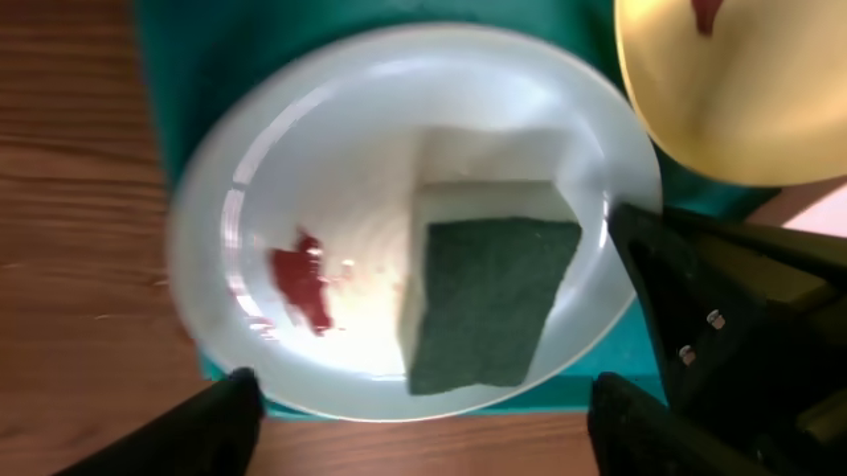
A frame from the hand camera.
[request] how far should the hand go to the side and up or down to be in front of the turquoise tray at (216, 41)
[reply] left 6cm; up 7cm
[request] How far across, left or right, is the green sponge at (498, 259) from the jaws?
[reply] right 3cm
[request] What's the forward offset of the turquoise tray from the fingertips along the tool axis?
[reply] around 7cm
